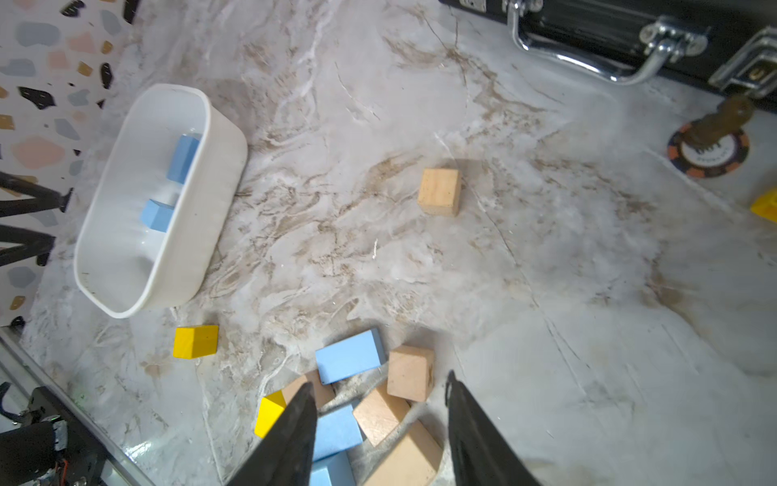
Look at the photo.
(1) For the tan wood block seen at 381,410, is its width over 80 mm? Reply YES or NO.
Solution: NO
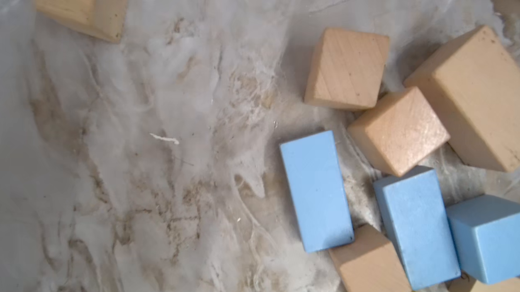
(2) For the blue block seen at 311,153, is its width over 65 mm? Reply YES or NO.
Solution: NO
